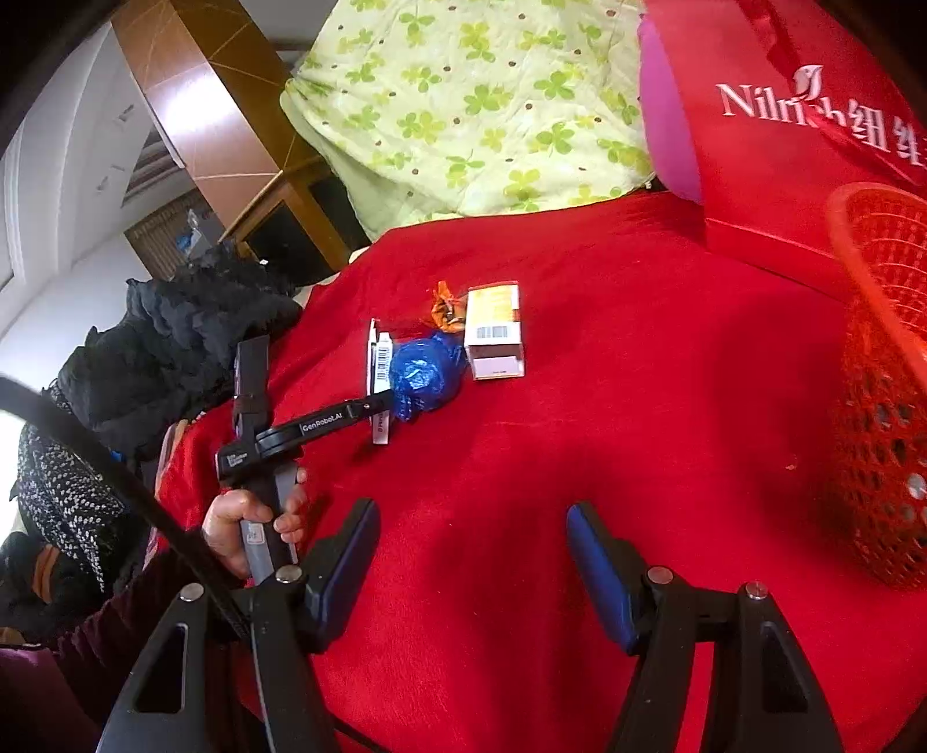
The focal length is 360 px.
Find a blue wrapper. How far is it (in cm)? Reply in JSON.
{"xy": [426, 369], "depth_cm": 32.1}
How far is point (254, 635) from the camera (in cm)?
5.8
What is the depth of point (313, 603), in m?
0.073
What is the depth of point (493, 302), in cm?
31.1
